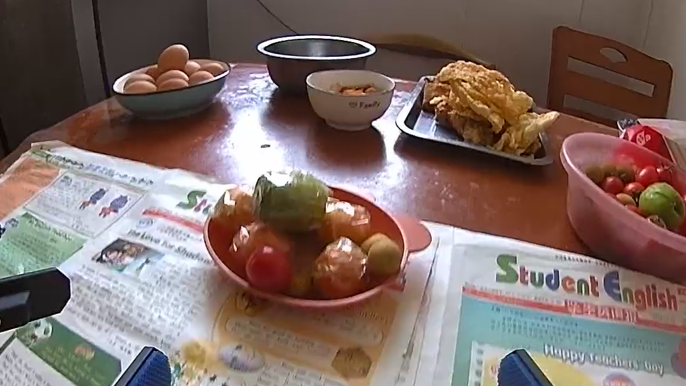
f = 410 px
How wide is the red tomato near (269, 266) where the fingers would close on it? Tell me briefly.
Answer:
Just about 2.8 cm.
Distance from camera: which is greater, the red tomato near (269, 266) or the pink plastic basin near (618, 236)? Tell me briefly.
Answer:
The pink plastic basin, it's more distant.
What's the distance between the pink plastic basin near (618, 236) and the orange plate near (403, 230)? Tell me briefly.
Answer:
About 19.2 cm, straight-line.
